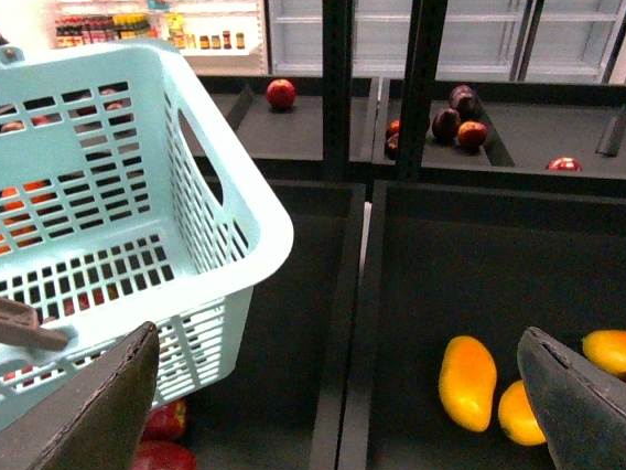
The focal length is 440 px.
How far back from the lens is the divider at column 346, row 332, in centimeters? About 50.4 cm from the camera.
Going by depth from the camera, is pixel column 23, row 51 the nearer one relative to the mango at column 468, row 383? yes
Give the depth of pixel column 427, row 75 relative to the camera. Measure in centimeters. 74.7 cm from the camera.
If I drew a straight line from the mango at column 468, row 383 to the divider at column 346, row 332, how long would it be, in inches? I get 5.7 in.
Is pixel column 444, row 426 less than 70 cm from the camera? yes
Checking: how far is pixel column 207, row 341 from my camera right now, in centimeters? It's roughly 26.9 cm from the lens.
